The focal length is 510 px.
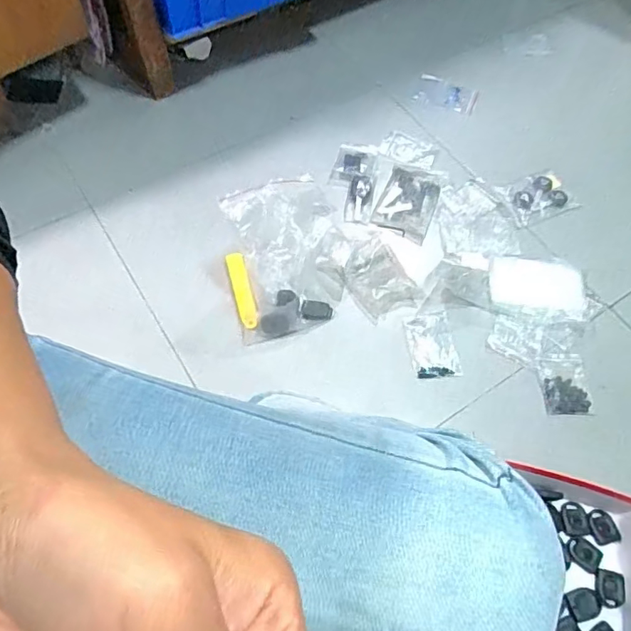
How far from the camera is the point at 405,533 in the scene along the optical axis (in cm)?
23.1

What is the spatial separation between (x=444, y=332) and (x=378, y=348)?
0.100 meters

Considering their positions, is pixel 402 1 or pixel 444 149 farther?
pixel 402 1

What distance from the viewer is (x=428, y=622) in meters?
0.224

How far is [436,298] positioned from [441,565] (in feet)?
1.861

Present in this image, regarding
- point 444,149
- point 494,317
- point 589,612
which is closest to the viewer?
point 589,612

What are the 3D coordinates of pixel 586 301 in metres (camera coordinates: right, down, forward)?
(0.407, -0.021, 0.772)

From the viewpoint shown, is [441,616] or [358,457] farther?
[358,457]

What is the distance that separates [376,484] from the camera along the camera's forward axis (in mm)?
247

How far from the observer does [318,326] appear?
74.9 centimetres

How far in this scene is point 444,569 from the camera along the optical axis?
0.225 meters

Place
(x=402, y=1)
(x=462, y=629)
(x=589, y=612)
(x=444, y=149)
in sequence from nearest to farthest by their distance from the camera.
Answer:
(x=462, y=629)
(x=589, y=612)
(x=444, y=149)
(x=402, y=1)

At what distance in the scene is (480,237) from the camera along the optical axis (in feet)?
2.687

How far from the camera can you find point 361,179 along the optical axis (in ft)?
2.791

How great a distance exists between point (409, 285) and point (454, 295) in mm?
66

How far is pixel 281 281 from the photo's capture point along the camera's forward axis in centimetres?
74.7

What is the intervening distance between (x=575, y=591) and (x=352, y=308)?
444 mm

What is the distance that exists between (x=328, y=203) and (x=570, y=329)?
41.5cm

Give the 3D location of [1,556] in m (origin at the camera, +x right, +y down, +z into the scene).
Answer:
(-0.071, 0.054, 0.116)

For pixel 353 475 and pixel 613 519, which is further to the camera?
pixel 613 519

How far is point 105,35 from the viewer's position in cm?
90.4

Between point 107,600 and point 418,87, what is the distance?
104.3 centimetres

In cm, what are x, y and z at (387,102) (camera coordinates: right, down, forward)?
(14.5, -43.1, 103.8)
